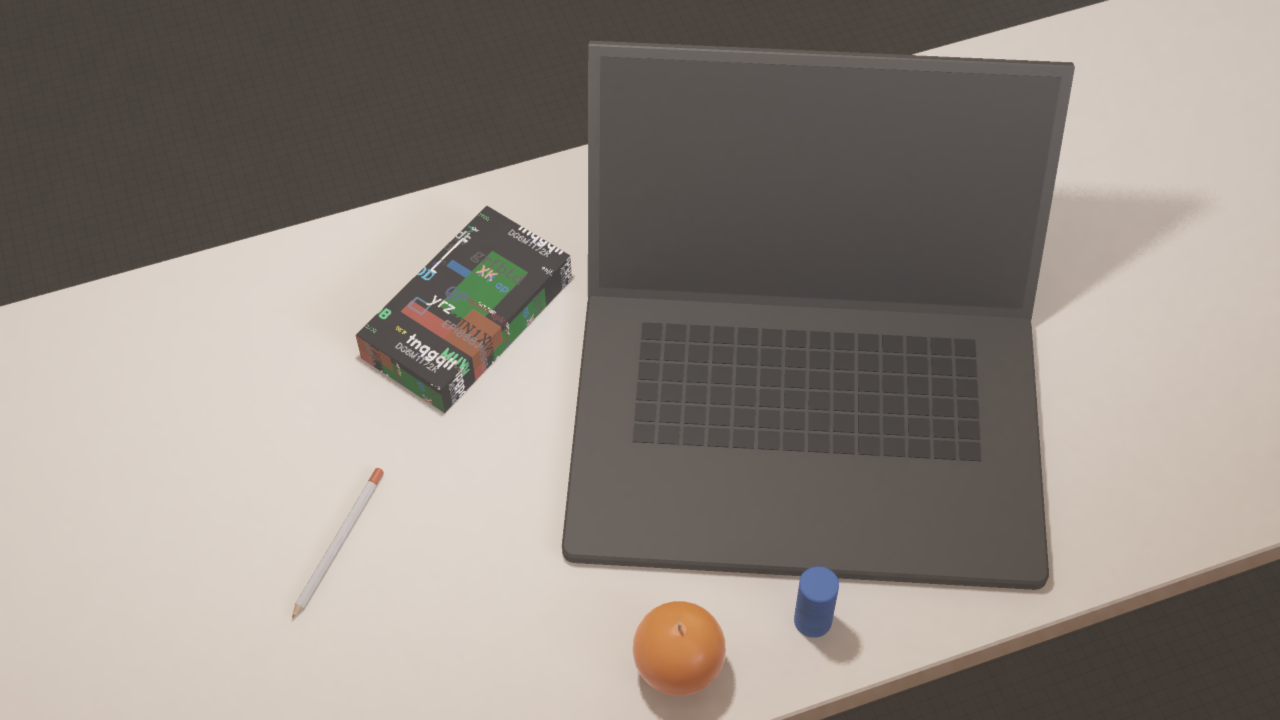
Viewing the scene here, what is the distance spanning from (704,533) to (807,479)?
90 millimetres

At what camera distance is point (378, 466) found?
4.330 ft

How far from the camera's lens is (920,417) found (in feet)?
4.353

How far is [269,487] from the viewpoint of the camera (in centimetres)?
131.0

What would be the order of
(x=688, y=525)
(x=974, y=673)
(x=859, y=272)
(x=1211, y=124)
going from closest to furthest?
(x=688, y=525) < (x=859, y=272) < (x=1211, y=124) < (x=974, y=673)

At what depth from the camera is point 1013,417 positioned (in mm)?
1326

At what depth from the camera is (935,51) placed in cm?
155.7

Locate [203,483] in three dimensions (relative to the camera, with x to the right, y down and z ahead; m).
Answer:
(-0.331, 0.094, 1.313)

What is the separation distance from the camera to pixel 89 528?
1.292 meters

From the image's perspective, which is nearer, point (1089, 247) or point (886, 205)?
point (886, 205)

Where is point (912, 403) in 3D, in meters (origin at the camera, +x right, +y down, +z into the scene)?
(0.210, 0.033, 1.333)

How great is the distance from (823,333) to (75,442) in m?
0.587

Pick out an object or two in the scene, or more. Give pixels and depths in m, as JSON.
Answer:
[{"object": "box", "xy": [464, 308], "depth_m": 1.359}, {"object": "pencil", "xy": [337, 541], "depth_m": 1.276}]

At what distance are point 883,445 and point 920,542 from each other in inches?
3.34

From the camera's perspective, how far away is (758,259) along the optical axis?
1363 millimetres

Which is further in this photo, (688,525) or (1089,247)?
(1089,247)

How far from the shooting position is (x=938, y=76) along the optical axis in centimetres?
126.7

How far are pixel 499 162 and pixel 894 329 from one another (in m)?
1.132
